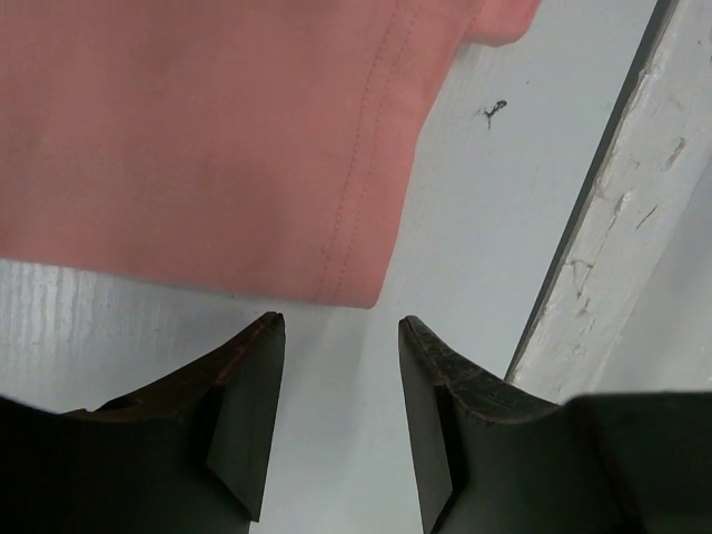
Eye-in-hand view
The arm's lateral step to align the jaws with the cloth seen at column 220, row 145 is 4 centimetres to the left.
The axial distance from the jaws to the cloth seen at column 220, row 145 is 4 centimetres.
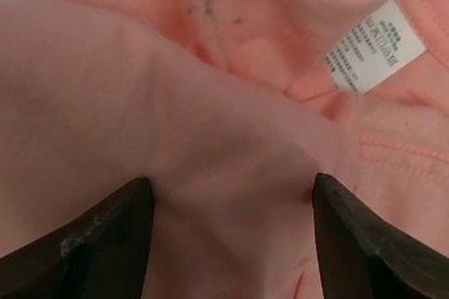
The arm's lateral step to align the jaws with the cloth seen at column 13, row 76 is 6 centimetres to the left.
